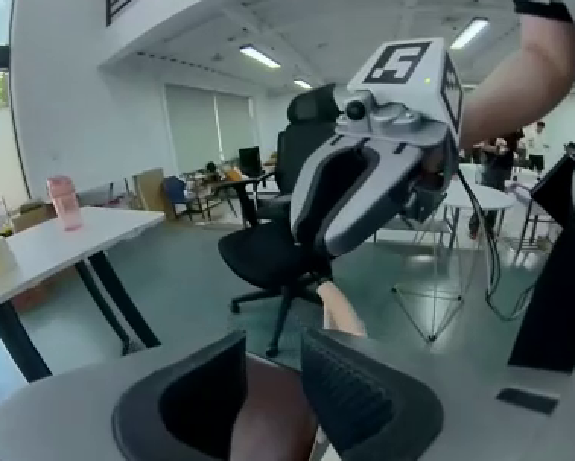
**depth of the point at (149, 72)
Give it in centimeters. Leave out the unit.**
285.6

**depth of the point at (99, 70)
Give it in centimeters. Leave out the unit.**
211.9

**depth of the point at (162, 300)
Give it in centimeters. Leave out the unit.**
147.2

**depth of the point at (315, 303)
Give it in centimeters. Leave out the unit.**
118.1

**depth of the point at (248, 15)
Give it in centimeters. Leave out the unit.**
209.3

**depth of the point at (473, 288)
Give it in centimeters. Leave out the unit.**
121.3

